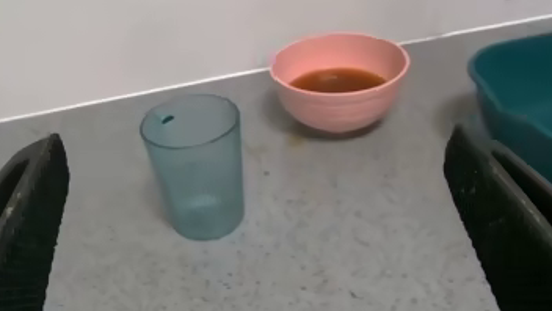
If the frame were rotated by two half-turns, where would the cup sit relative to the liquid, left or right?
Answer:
Left
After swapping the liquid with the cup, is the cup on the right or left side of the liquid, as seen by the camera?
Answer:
Right
